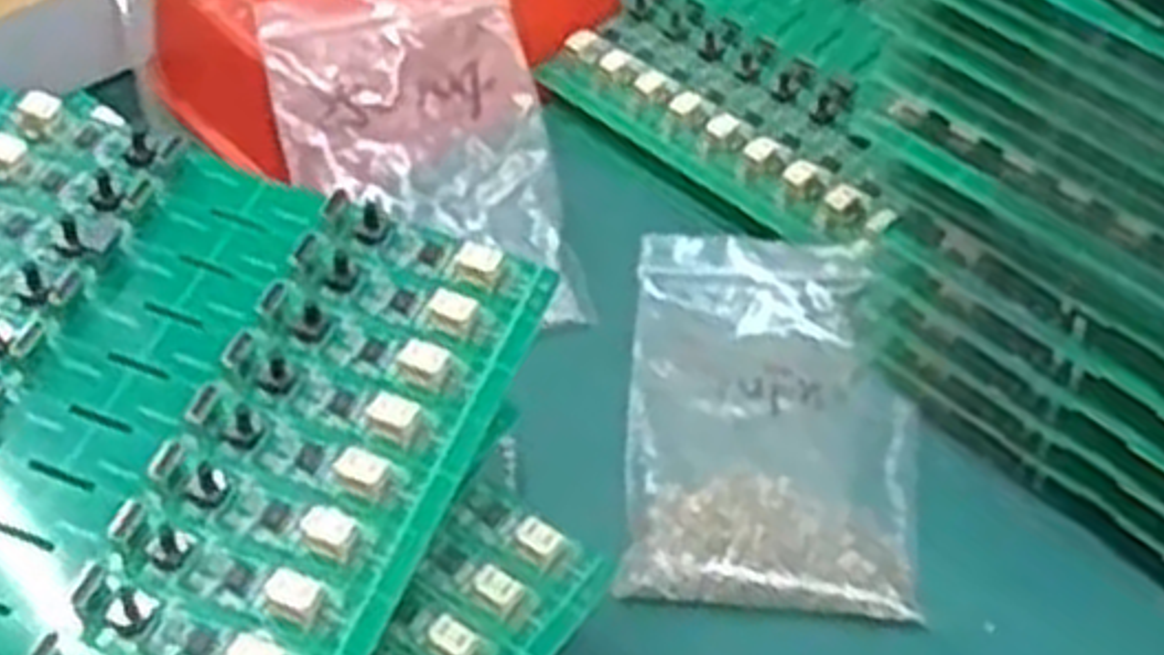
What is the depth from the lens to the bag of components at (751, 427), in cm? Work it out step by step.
Edge pixels: (768, 240), (768, 609)
Actual size across the view ≈ 8.8 cm
Size in the image = 609 − 240 = 369 px
Focal length ≈ 1750 px
Distance from the camera = focal length × actual size / size in the image = 1750 × 8.8 / 369 = 41.7 cm
